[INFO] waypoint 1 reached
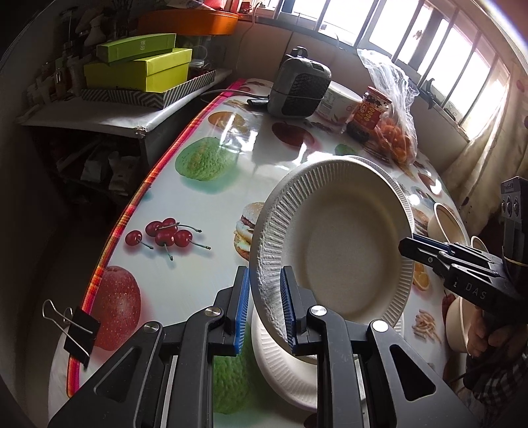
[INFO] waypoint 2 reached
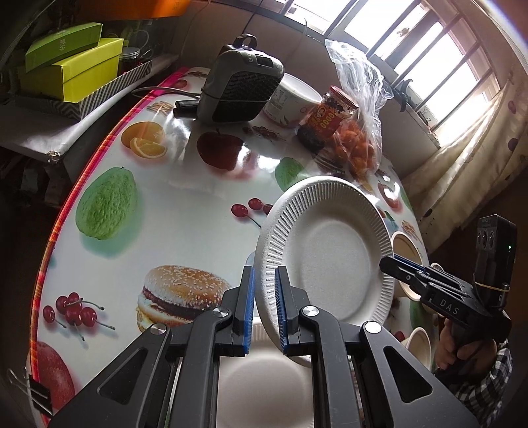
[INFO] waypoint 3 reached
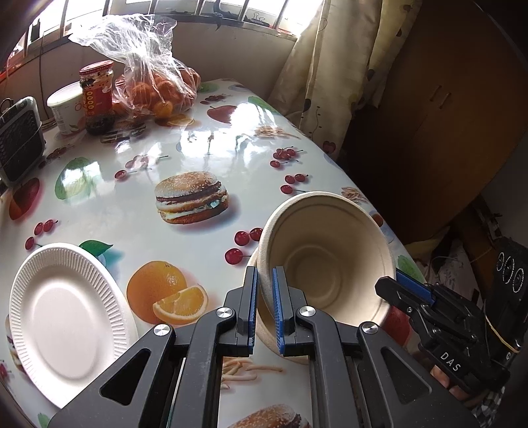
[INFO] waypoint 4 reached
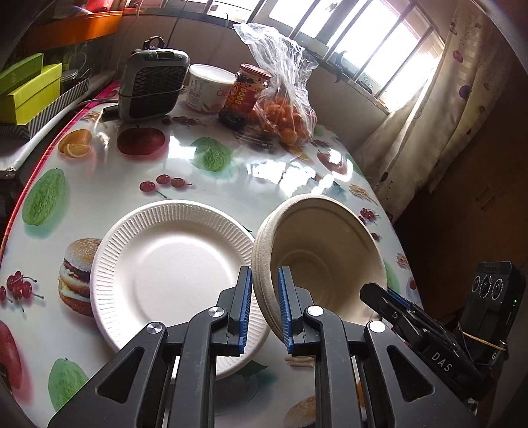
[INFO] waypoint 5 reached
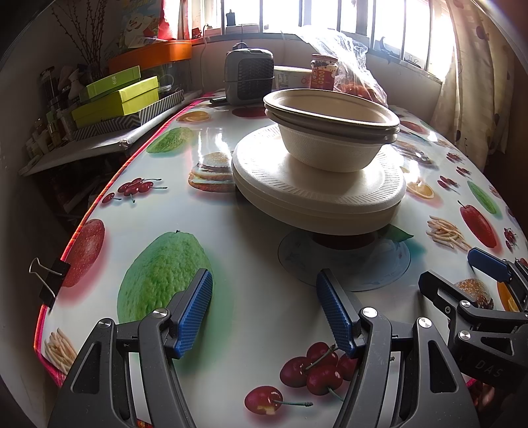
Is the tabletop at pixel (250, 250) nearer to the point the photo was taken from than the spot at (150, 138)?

Yep.

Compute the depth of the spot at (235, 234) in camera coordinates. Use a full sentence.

From where the picture was taken, the spot at (235, 234) is about 0.152 m away.

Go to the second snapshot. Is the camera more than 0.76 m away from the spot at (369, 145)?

Nope.

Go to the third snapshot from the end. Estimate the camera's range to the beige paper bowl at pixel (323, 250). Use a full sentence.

From where the picture was taken, the beige paper bowl at pixel (323, 250) is about 0.190 m away.

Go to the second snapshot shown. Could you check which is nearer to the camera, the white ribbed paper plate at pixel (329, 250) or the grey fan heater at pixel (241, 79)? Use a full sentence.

Between the white ribbed paper plate at pixel (329, 250) and the grey fan heater at pixel (241, 79), the one more in the foreground is the white ribbed paper plate.

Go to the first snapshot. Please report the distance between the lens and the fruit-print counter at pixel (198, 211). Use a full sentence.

The estimated depth of the fruit-print counter at pixel (198, 211) from the camera is 0.206 m.

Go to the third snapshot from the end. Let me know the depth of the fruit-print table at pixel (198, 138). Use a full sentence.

The photo places the fruit-print table at pixel (198, 138) at a depth of 0.319 m.

